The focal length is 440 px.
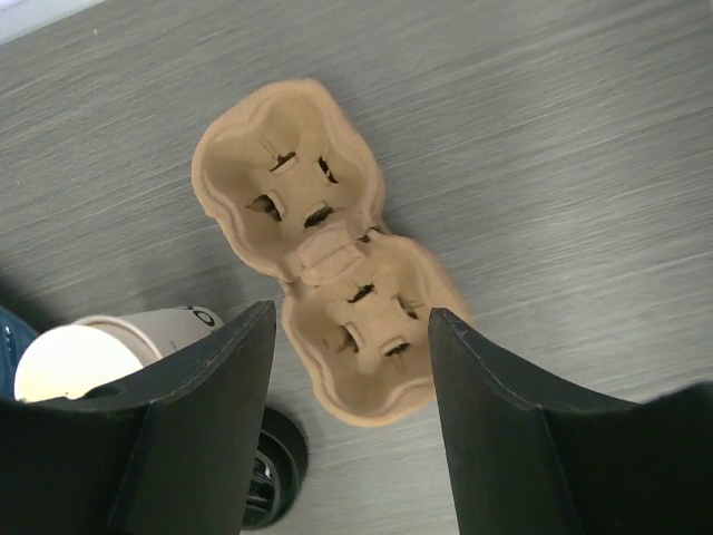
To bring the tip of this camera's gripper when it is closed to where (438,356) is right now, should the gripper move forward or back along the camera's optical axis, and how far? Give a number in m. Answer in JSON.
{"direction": "back", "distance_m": 0.018}

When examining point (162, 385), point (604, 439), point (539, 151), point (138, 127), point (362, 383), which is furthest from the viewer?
point (138, 127)

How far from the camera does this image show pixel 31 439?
4.4 centimetres

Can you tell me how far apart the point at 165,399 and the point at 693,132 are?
0.367m

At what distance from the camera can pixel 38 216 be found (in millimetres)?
378

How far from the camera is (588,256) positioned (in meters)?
0.316

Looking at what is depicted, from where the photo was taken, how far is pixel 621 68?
11.87 inches

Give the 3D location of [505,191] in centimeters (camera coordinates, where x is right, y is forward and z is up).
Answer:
(10.8, 31.9, 5.6)

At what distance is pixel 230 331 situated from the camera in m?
0.115

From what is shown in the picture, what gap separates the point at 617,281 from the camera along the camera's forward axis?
0.314 meters

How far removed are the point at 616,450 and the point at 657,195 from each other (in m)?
0.325

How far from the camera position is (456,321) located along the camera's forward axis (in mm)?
125

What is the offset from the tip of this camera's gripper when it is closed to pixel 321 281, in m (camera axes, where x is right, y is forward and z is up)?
(-0.020, 0.116, 0.009)

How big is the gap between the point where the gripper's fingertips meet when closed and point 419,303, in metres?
0.135

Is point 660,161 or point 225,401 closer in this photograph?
point 225,401

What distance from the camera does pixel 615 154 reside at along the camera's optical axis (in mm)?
307

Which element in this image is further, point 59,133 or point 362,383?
point 59,133

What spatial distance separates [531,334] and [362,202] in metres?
0.169

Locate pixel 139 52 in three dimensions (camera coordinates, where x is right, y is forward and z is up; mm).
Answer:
(-178, 352, 175)

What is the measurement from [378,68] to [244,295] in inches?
8.09

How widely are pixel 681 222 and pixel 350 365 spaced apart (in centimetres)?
25.3

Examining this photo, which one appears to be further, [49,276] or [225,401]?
[49,276]

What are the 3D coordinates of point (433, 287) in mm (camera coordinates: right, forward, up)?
(45, 258, -12)

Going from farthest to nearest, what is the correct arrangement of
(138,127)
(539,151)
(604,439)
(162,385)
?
1. (138,127)
2. (539,151)
3. (162,385)
4. (604,439)

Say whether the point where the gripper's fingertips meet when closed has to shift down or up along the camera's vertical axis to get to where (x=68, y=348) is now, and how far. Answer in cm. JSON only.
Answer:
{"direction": "down", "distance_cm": 2.7}

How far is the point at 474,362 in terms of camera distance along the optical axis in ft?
0.307

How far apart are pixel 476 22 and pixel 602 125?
0.116m
